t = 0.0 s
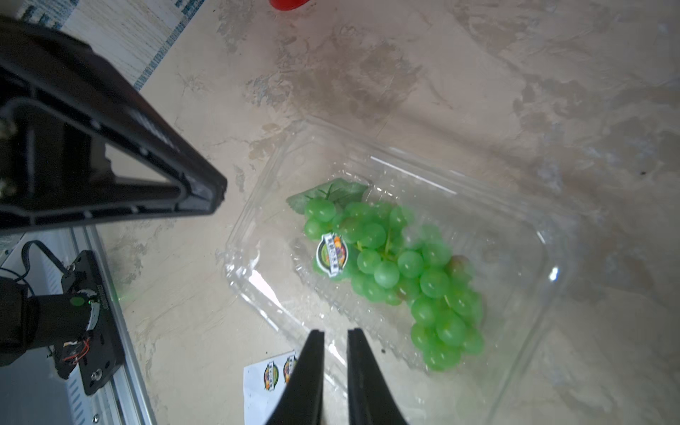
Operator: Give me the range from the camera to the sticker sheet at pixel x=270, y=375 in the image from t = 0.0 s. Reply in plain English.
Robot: Maybe 24.4 centimetres.
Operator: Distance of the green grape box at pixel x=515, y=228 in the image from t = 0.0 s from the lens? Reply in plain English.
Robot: 19.3 centimetres, roughly.
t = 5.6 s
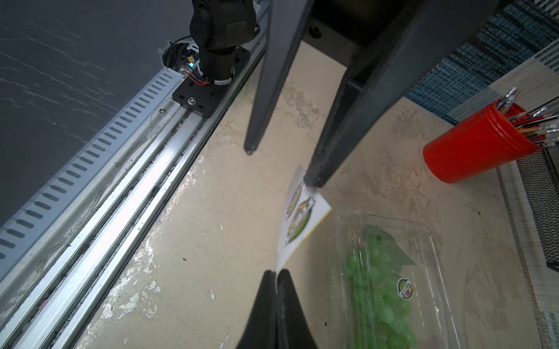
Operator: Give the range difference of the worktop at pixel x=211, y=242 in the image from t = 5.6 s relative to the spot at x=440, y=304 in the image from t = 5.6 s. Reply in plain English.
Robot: Approximately -6.2 centimetres.
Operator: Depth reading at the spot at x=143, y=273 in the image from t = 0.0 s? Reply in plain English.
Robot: Depth: 34.6 centimetres.
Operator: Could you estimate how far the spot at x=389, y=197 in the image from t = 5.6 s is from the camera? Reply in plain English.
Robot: That's 40.4 centimetres.
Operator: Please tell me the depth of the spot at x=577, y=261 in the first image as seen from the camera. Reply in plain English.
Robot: That's 17.6 centimetres.
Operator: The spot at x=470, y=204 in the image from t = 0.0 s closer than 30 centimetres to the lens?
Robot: Yep.
